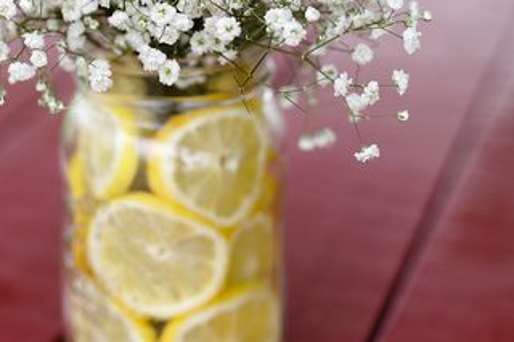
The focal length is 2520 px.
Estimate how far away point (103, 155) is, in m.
1.036
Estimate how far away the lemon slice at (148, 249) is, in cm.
103.0
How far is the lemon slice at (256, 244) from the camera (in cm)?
104.2
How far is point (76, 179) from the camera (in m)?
1.057
